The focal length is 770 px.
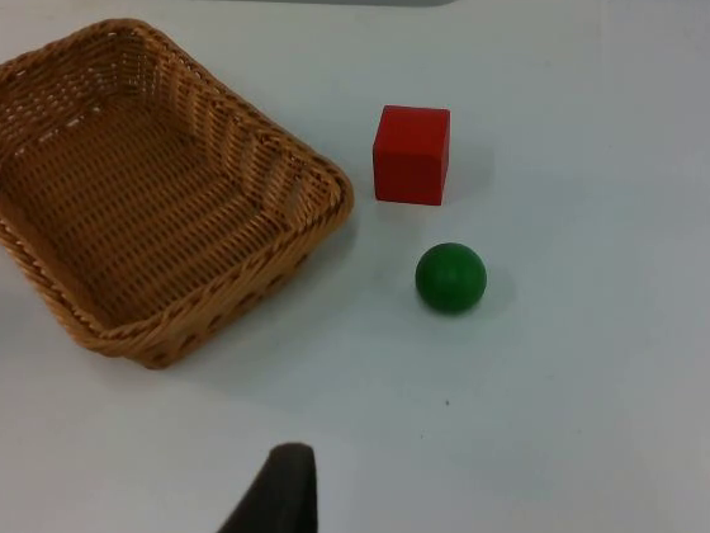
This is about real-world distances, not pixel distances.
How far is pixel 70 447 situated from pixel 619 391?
310 millimetres

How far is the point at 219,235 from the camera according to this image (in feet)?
1.717

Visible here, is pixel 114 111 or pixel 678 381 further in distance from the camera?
pixel 114 111

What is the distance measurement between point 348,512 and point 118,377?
0.164 m

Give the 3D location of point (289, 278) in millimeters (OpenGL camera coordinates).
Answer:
(-41, -8, -488)

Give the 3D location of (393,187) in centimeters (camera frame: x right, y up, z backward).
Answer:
(2.7, 5.5, -53.9)

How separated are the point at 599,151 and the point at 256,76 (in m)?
0.287

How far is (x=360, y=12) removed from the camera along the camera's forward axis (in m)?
0.719

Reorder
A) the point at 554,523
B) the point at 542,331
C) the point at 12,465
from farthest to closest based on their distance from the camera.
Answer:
the point at 542,331 > the point at 12,465 > the point at 554,523

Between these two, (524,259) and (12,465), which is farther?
(524,259)

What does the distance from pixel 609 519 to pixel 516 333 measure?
122mm

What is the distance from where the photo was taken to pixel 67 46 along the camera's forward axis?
1.965 feet

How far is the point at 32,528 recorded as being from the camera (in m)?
0.401

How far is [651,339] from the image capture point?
0.460 meters

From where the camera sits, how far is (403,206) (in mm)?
548

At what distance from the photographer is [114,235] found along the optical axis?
52.8 centimetres

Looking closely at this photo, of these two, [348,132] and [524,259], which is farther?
[348,132]

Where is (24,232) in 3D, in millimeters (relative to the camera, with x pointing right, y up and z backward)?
(-196, 20, -462)

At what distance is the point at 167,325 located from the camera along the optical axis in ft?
1.337

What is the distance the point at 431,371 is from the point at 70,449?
0.210m

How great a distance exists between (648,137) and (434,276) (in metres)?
0.232

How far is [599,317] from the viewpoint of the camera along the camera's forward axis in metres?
0.473

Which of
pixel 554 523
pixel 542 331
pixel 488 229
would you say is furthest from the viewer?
pixel 488 229
